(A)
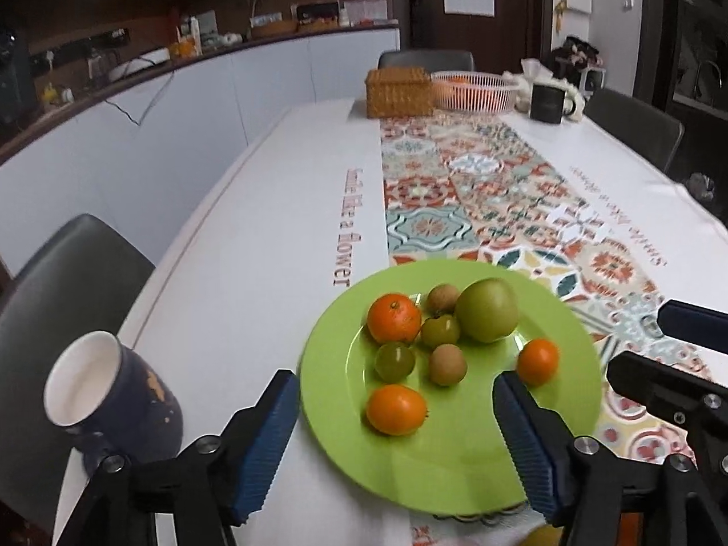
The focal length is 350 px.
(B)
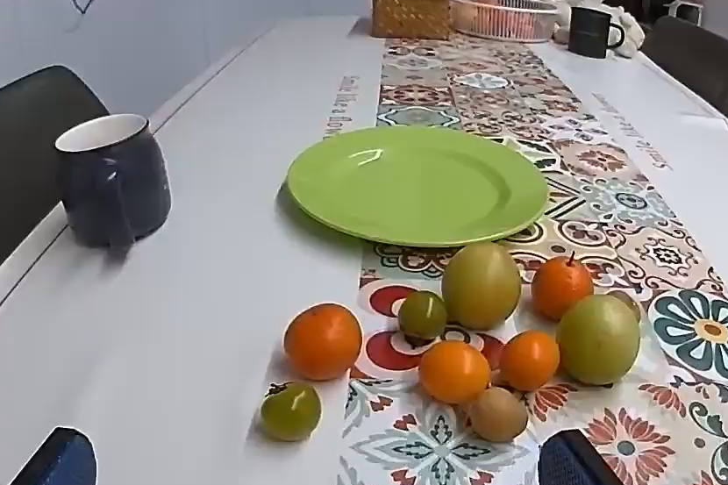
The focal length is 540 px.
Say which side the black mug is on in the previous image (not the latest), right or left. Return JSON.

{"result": "right"}

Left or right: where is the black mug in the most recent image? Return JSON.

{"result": "left"}

